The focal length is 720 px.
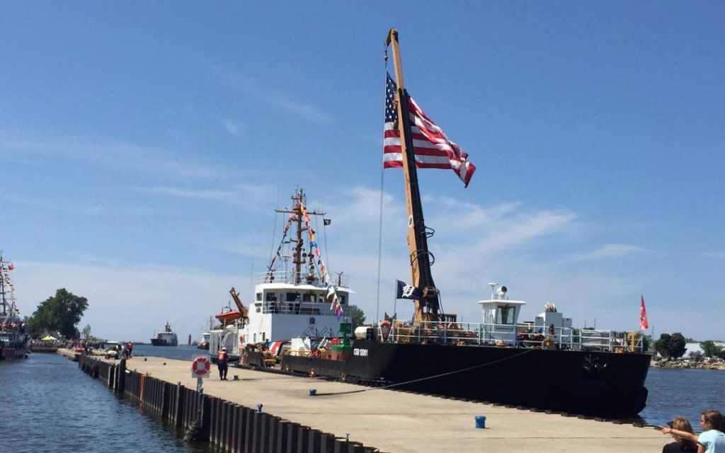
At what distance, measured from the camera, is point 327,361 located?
118ft

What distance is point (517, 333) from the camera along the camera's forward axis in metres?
27.4

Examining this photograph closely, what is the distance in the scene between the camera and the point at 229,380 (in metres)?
34.4

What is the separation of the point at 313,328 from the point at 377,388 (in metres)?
20.0

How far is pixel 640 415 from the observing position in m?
36.6

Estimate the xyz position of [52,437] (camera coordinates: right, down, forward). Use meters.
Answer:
(-10.54, 7.17, 24.55)

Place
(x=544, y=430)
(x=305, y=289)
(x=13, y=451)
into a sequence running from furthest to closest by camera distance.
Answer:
1. (x=305, y=289)
2. (x=13, y=451)
3. (x=544, y=430)

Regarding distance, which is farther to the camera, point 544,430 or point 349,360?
point 349,360

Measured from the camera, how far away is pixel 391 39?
37.6 meters

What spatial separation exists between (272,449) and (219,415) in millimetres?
5083

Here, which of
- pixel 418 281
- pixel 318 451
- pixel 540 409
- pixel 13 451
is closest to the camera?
pixel 318 451

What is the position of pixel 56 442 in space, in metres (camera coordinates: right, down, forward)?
(-9.96, 7.05, 23.58)

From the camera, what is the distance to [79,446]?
23109mm

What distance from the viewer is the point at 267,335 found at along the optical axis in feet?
162

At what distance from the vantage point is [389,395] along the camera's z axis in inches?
1061

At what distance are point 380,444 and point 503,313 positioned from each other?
17.5 meters

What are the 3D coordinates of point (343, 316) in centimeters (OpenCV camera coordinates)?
(-129, 623, 4988)

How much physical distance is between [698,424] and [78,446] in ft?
89.4

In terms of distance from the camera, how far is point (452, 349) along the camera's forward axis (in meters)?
27.9

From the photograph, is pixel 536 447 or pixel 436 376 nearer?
pixel 536 447

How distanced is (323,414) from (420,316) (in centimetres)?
1215

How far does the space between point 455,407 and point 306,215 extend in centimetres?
3205

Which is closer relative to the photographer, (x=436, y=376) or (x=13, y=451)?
(x=13, y=451)
